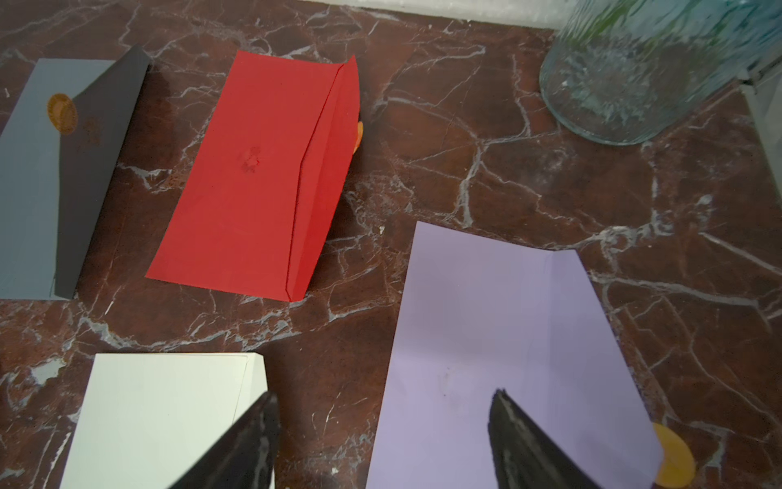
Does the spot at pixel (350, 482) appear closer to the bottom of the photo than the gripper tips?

Yes.

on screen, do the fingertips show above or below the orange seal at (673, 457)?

Above.

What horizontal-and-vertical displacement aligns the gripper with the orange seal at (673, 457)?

7.6 inches right, 4.4 inches down.

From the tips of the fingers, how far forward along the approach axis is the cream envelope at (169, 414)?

2.1 inches.

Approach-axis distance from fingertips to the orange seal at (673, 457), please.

1.7 inches.

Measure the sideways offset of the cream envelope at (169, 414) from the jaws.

5.7 inches left.

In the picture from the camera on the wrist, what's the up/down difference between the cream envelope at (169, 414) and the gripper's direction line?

3.5 inches down.

